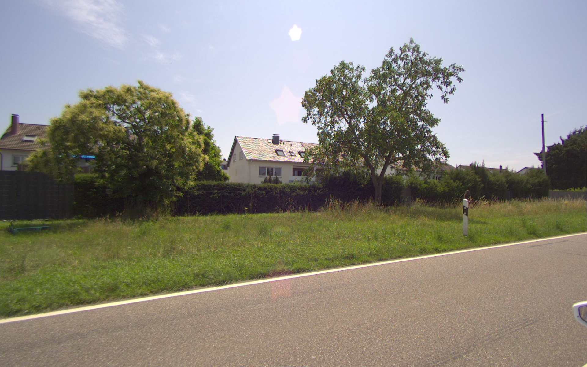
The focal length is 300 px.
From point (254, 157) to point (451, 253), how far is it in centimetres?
4148

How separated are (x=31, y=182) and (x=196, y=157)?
719cm

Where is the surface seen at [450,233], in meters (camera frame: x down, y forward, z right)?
(1.35, 8.88, 4.56)

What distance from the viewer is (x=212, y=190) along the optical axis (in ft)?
55.8

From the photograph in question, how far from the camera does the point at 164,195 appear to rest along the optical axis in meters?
13.9

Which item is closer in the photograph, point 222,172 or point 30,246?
point 30,246

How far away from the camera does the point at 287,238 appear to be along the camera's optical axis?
7.54 m

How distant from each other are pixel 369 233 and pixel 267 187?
35.4ft

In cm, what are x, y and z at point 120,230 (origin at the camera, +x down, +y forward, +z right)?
(115, 802, -466)

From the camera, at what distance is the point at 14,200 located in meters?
12.7

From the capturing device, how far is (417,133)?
57.8ft

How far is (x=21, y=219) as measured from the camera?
11.6 meters

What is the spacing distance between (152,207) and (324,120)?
11.0 metres

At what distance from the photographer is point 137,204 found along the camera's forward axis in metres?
12.9

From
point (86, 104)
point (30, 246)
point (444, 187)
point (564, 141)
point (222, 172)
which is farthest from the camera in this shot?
point (564, 141)

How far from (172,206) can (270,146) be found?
3672 cm

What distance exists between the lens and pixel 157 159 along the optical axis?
39.5 ft

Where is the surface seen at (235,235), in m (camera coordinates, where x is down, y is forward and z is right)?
(1.34, 8.45, -1.69)

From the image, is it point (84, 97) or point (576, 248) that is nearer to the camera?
point (576, 248)

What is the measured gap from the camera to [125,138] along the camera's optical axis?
492 inches

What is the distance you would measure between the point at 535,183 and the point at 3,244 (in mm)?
43502

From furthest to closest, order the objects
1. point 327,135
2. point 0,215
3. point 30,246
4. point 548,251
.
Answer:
1. point 327,135
2. point 0,215
3. point 548,251
4. point 30,246

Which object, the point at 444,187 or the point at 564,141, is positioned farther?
the point at 564,141
